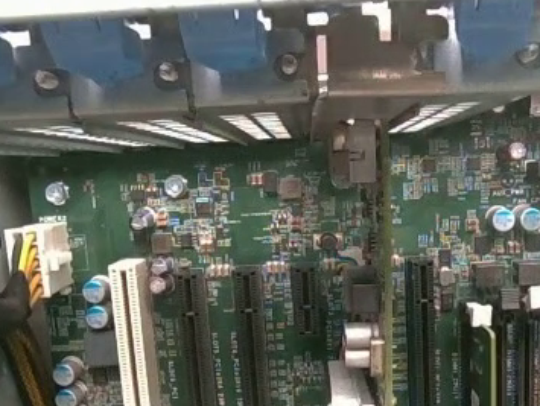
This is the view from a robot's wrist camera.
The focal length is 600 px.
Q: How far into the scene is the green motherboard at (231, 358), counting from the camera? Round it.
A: about 22 cm
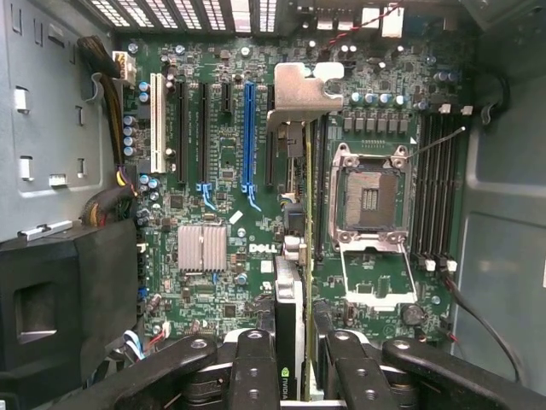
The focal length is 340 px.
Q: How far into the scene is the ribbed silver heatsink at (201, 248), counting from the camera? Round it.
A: about 32 cm
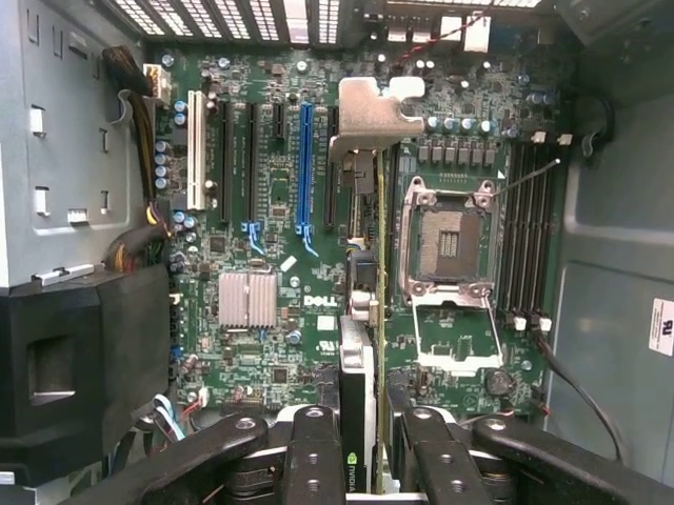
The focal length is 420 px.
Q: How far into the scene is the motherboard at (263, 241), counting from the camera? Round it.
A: about 33 cm
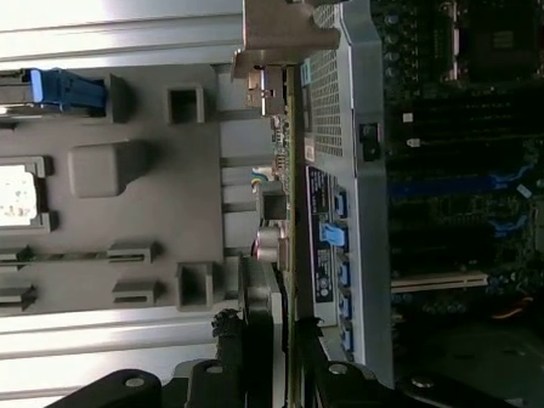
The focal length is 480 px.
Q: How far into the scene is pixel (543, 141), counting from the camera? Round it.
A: about 42 cm
